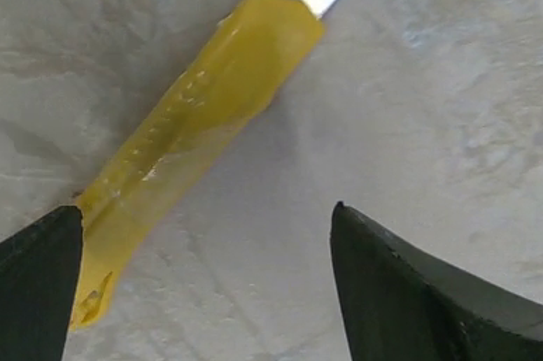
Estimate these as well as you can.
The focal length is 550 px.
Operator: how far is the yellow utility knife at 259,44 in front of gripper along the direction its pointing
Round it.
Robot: ~0.02 m
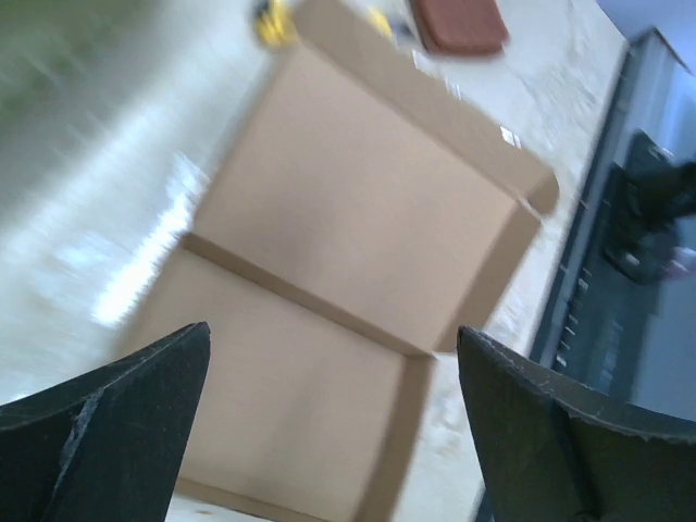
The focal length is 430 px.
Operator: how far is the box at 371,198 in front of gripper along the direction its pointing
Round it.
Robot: ~0.14 m
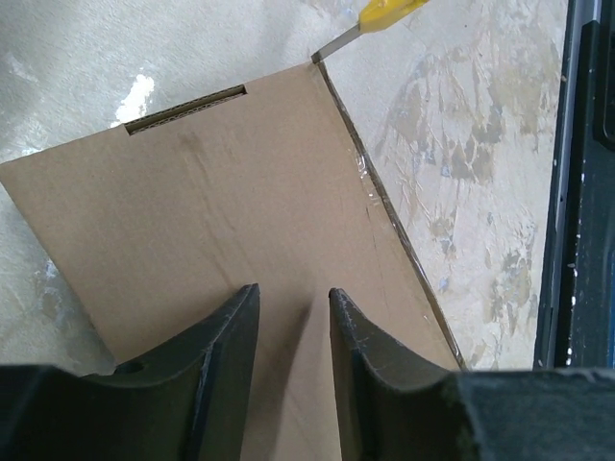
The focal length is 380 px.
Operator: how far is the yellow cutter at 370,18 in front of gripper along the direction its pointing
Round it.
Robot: ~0.07 m
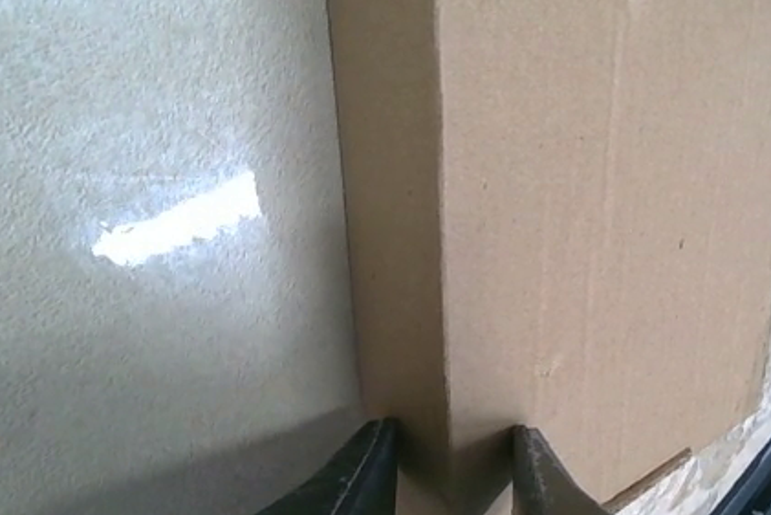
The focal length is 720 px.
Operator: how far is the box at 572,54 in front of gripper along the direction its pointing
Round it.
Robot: ~0.03 m
